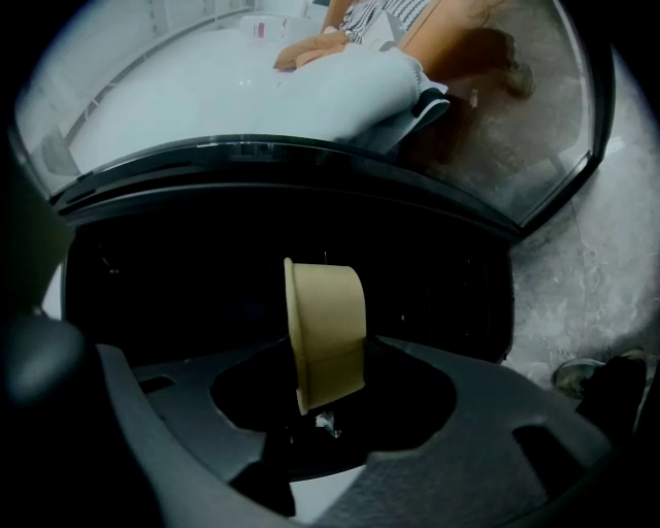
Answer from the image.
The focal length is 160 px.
Query: how far away is the tan container at (328, 335) from the point at (209, 186)
Measure in cm.
Result: 12.4
Query: The point at (351, 320) to the point at (213, 149), how far, in cm?
Result: 14.9
Query: Could you estimate how far the tan container at (328, 335) is from the camera, in cm?
Result: 8.4
Query: am i right that the point at (338, 129) is further from camera than the point at (213, 149)
Result: Yes
